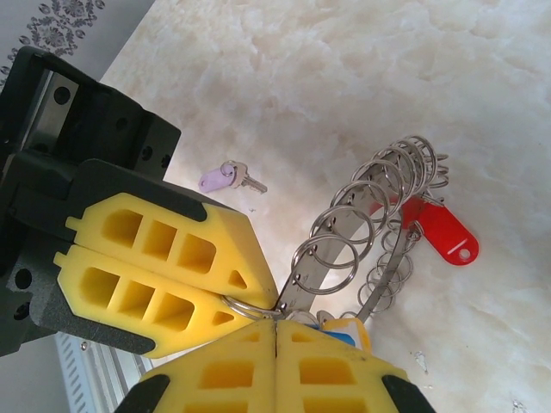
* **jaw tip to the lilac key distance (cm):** 27.0
